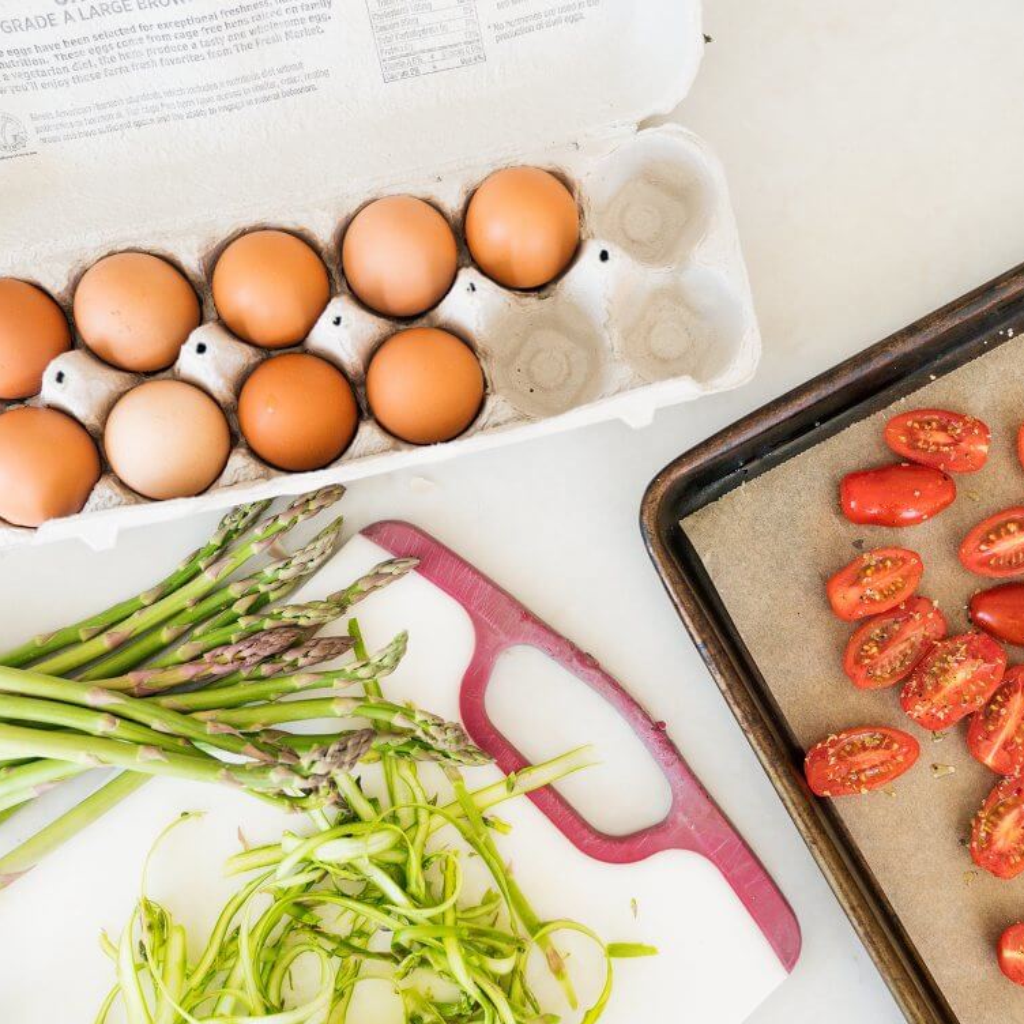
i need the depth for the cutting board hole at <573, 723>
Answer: 0.433 m
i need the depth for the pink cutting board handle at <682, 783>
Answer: 0.421 m
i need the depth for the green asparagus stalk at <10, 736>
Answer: 0.387 m
